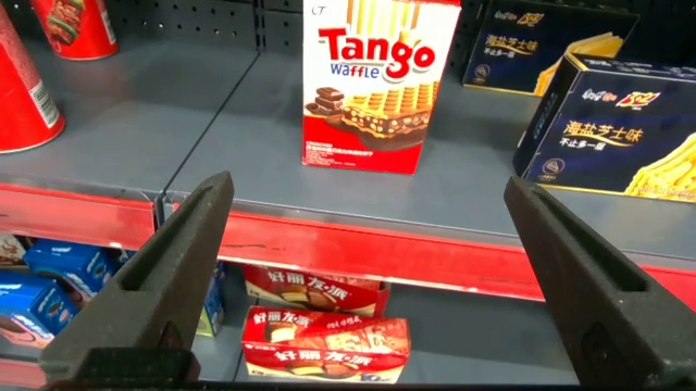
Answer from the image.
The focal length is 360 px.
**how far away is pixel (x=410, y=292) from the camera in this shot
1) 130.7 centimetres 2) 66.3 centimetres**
2

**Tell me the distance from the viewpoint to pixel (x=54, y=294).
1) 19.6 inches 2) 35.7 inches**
1

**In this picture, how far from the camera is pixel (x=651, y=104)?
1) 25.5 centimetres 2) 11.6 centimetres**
1

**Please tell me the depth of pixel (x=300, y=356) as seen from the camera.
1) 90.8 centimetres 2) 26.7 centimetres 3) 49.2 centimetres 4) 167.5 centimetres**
3

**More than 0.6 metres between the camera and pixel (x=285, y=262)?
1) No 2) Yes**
1

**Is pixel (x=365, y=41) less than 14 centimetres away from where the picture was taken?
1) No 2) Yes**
1

